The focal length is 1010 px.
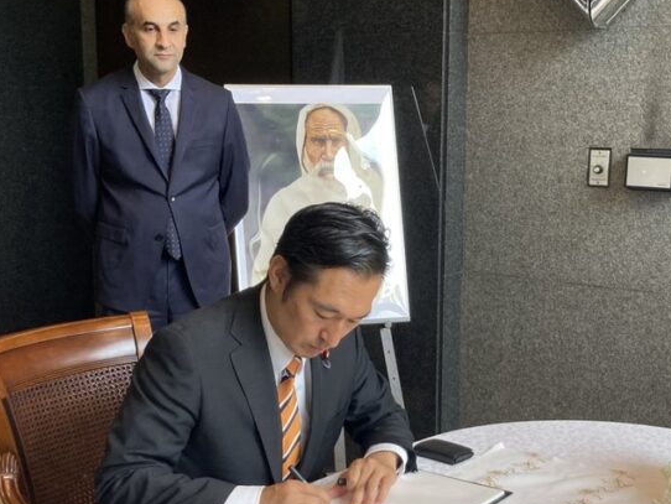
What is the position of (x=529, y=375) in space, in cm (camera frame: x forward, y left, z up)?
(343, -67, -42)

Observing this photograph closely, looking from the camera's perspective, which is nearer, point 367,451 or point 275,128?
point 367,451

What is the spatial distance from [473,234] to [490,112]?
1.39 feet

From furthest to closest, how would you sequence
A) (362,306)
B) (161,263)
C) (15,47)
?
(15,47) → (161,263) → (362,306)

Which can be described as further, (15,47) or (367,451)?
(15,47)

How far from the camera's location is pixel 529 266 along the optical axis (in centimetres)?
341

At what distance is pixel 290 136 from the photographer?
326cm

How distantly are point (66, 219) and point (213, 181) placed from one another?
2201mm

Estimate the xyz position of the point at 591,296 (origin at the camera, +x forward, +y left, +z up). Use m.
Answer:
(3.26, -0.83, -0.14)

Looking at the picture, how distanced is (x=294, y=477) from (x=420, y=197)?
1900 mm

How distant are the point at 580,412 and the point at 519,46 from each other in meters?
1.23

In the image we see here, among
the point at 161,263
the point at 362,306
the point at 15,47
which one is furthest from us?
the point at 15,47

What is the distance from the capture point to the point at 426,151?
354 centimetres

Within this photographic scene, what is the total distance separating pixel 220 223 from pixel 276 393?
1.50 m

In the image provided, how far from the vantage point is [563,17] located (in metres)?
3.26

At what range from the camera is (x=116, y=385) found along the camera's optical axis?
207 centimetres

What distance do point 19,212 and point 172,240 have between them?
7.04 ft

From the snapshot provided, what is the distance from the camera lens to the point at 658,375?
123 inches

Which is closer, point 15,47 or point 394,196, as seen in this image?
point 394,196

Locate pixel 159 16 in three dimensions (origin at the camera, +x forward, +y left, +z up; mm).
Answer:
(2998, 504, 672)

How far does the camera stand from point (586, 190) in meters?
3.26

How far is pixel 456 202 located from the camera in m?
3.55

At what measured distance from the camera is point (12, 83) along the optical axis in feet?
16.1
